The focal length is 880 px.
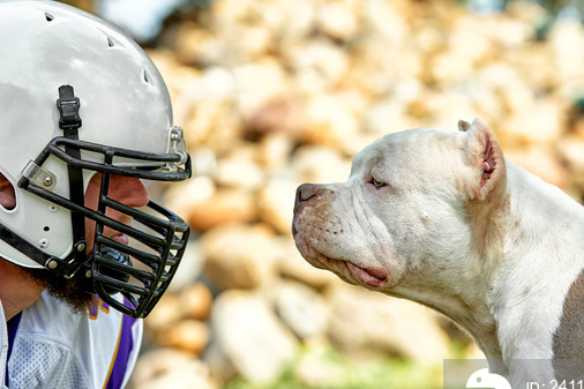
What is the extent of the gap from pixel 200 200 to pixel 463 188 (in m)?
8.52

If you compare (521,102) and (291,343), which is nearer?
(291,343)

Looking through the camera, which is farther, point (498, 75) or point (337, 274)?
point (498, 75)

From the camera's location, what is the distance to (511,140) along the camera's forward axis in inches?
482

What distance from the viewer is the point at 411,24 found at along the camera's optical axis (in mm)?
15586

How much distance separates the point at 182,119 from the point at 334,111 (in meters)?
2.17

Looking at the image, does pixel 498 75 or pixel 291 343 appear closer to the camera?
pixel 291 343

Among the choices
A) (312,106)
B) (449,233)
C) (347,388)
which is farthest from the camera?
(312,106)

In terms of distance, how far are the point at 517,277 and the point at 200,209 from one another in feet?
28.0

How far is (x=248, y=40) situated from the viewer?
1438 cm

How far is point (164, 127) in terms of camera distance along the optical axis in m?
2.95

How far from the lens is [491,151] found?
3153 millimetres

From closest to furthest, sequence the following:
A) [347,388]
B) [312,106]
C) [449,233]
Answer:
[449,233], [347,388], [312,106]

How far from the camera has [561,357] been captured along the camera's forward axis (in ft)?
9.43

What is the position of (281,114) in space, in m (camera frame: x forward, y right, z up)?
(12.58, -0.16, 1.13)

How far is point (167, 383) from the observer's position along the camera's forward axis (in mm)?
10217

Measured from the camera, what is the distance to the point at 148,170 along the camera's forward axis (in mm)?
2917

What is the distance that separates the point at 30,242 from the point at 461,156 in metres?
1.53

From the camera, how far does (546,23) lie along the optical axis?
15.8m

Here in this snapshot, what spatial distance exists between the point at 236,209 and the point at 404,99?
3.32 metres

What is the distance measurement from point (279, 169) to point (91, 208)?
9.35 metres

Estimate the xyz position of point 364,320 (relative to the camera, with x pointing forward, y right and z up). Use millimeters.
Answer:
(10299, 845, -1475)

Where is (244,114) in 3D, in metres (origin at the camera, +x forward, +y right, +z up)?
(12.75, -0.69, 1.15)
